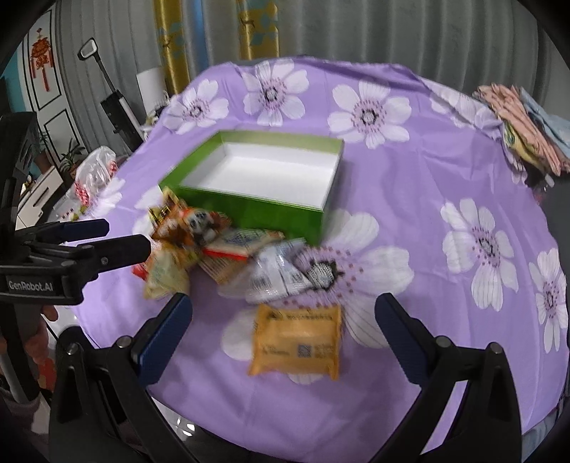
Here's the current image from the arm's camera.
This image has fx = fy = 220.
Looking through the camera, the orange packet at (298, 342) is about 18.4 cm away.
Judging by eye, the box at (249, 210) is 27.9 cm from the camera.
From the lens, the spot at (355, 207) is about 34.1 cm away.
Between the spot at (460, 144) and the spot at (145, 105), the lens is nearest to the spot at (460, 144).
As for the spot at (365, 302) and the spot at (117, 192), the farther away is the spot at (117, 192).
The distance between the lens and the spot at (143, 91) is 83.9 cm.
Along the camera's viewing axis, the spot at (182, 359) is 19.4 cm out.
The orange packet at (298, 342) lies at a distance from the box at (249, 210) of about 17.1 cm.
